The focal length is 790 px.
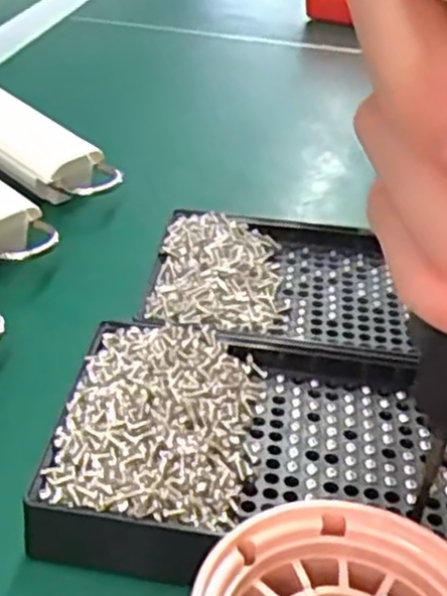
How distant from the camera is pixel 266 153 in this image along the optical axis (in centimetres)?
72.5

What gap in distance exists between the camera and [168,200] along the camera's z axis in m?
0.731

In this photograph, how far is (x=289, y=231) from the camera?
36.1 cm

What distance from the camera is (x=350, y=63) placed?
0.679 meters

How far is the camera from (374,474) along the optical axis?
0.808 feet

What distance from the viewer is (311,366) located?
0.283m

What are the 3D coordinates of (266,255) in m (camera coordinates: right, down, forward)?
(0.018, -0.018, 0.343)

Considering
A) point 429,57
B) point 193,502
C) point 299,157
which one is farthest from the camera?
point 299,157

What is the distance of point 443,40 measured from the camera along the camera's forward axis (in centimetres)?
14.5

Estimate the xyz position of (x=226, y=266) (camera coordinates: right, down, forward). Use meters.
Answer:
(0.001, -0.013, 0.318)

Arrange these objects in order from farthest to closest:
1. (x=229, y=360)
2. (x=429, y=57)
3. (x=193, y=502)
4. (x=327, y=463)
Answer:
(x=229, y=360)
(x=327, y=463)
(x=193, y=502)
(x=429, y=57)

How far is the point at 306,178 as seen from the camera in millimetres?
753

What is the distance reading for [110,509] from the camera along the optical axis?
0.216 m

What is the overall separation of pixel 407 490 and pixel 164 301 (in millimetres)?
110

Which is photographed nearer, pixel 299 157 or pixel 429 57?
pixel 429 57

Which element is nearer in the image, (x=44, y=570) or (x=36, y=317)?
(x=44, y=570)

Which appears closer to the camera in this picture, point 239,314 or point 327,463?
point 327,463

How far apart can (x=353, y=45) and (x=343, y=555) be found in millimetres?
562

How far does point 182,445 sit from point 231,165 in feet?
1.682

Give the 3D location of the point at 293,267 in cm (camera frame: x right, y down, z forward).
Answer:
(3.0, -1.3, 33.9)

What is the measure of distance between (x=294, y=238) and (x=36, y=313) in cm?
11.9

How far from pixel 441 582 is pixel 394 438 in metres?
0.093

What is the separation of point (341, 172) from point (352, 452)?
0.528 meters
